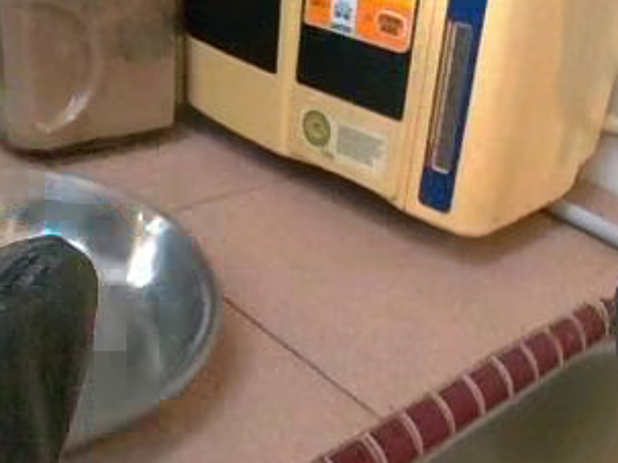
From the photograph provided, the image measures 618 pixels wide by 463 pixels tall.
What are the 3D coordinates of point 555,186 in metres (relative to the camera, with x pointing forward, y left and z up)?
(0.424, -0.126, 0.023)

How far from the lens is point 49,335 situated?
8.6cm

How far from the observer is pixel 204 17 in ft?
1.55

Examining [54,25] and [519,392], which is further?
[54,25]

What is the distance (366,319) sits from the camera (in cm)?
35.9

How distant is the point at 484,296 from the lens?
1.261ft

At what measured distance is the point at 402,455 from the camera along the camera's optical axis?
0.977 ft

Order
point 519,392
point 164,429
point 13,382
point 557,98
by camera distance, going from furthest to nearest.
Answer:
point 557,98
point 519,392
point 164,429
point 13,382

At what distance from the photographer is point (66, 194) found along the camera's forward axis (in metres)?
0.37

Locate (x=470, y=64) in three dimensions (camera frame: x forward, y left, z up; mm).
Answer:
(356, -69, 73)

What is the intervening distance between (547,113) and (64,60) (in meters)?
0.25

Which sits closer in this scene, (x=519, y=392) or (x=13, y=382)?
(x=13, y=382)

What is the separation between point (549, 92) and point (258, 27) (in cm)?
15.7

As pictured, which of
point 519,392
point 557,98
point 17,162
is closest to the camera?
point 519,392

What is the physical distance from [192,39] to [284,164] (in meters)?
0.09

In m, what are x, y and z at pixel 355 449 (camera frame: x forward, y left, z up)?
(0.291, -0.016, -0.077)

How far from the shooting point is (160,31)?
1.526 ft

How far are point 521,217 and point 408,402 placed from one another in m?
0.14

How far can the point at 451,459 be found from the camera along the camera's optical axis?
1.043 feet

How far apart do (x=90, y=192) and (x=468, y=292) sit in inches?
7.09

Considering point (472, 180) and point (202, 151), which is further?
point (202, 151)

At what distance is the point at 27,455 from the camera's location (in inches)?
3.10

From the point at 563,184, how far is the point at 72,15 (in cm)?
27.4
